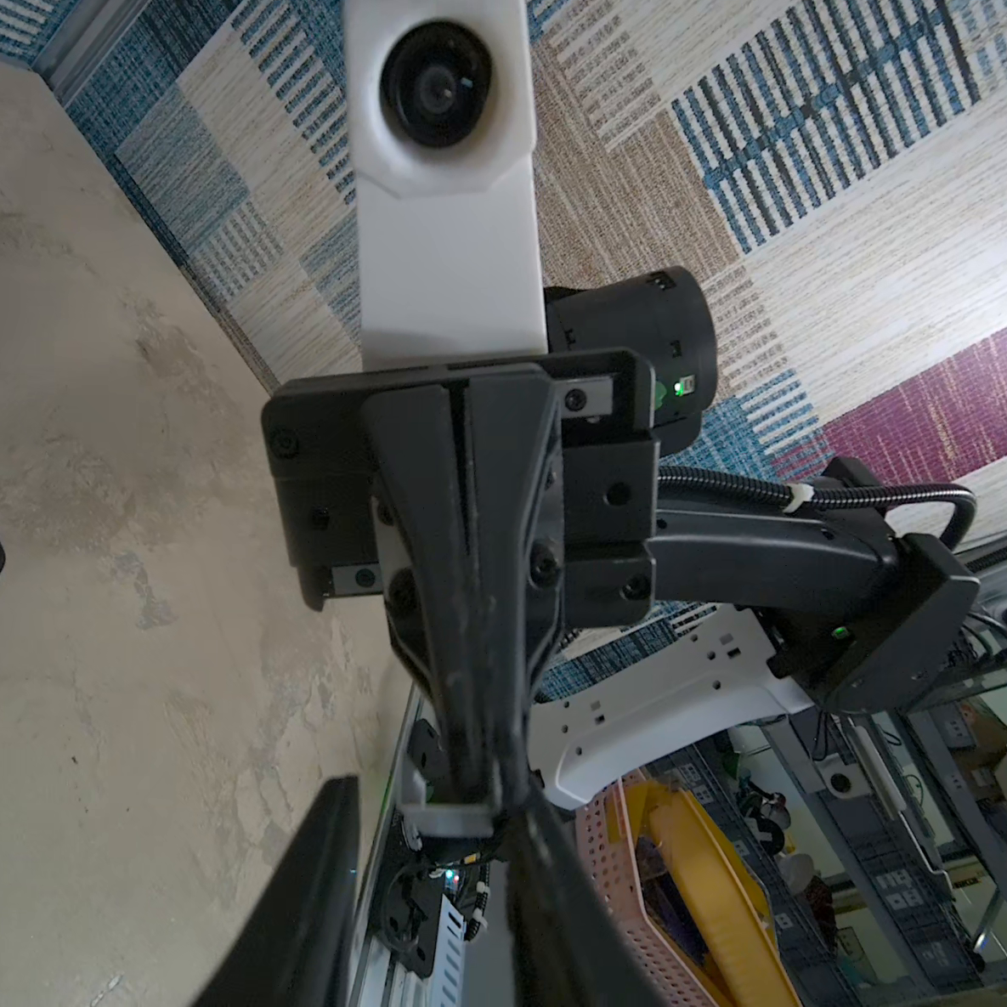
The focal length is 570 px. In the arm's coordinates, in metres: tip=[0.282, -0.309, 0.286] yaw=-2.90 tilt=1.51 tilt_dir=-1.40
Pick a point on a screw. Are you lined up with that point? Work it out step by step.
Screw: at (284, 442)
Going straight down, the gripper lands: left of the image
Gap right in the image ≈ -0.041 m, after correcting for the viewing angle (in raw pixels, the point is right of the landing spot)
Gap up in the image ≈ 0.073 m
Image right, in the arm's axes = (cos(yaw), sin(yaw)) = (cos(-2.90), sin(-2.90)) = (-0.971, -0.239)
Image up, in the arm's axes = (-sin(yaw), cos(yaw)) = (0.239, -0.971)
Move = gap right * image right + gap up * image up = -0.041 * (-0.971, -0.239) + 0.073 * (0.239, -0.971) = (0.057, -0.061) m
New position = tip + move = (0.282, -0.309) + (0.057, -0.061) = (0.339, -0.370) m
Length of the move = sqrt(0.057^2 + (-0.061)^2) = 0.083 m
Lined up (within 0.02 m)? 0.083 >= 0.02, so no
